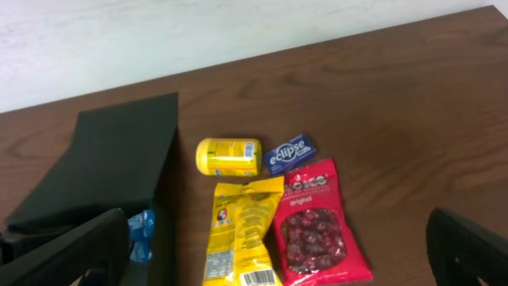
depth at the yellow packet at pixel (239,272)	368 mm
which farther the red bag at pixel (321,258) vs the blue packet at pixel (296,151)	The blue packet
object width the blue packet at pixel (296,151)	39 mm
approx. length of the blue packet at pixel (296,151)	78 mm
